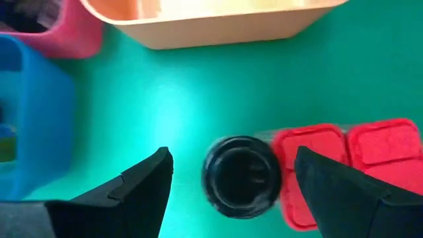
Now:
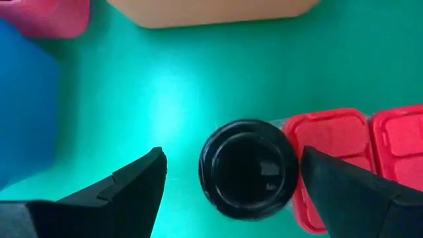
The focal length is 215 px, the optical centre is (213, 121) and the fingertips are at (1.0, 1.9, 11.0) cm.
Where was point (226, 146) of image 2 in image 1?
[224, 157]
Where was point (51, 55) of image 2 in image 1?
[67, 73]
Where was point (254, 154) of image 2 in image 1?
[246, 164]
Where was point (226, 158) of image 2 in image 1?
[225, 167]
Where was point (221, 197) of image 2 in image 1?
[219, 198]
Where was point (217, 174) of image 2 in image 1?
[217, 179]
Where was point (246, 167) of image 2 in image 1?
[241, 175]
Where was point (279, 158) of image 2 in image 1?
[267, 167]
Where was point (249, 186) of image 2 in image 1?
[242, 190]
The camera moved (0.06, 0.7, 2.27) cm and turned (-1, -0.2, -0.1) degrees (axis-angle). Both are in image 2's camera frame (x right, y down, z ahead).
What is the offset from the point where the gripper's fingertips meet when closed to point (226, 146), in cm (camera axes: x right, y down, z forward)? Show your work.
In image 1: (224, 157)
Lens distortion: small
Corrected for the turn = (224, 157) rotated by (1, 0.2, 0.1) degrees = (225, 153)
Disparity in y = 153 - 146 = 7 px, too small to triangulate
Depth ≈ 9.5 cm
Right of the camera = (x - centre x) * depth / focal length = (226 - 213) * 9.5 / 215 = 0.6 cm
Down from the camera = (y - centre y) * depth / focal length = (146 - 121) * 9.5 / 215 = 1.1 cm
From the fingertips = (right, down, depth) - fingertips = (0.6, 1.1, 9.5) - (1.0, 1.9, 11.0) = (-0.4, -0.8, -1.5) cm
Is that point where the fingertips would close? maybe
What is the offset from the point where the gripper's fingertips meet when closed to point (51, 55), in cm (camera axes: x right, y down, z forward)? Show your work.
In image 1: (67, 73)
Lens distortion: small
Corrected for the turn = (67, 73) rotated by (1, 0.2, 0.1) degrees = (68, 69)
Disparity in x = 68 - 51 = 17 px
Pixels from centre = 68 - 213 = -145 px
Depth = (focal length * move right - pixels from centre * move ahead) / disparity = (215 * 0.06 - (-145) * 2.27) / 17 = (12.9 - (-329.15)) / 17 = 342.05 / 17 = 20.1 cm
Right of the camera ≈ -15.4 cm
Down from the camera ≈ -6.2 cm
From the fingertips = (right, down, depth) - fingertips = (-15.4, -6.2, 20.1) - (1.0, 1.9, 11.0) = (-16.4, -8.1, 9.1) cm
Is that point where the fingertips would close? no
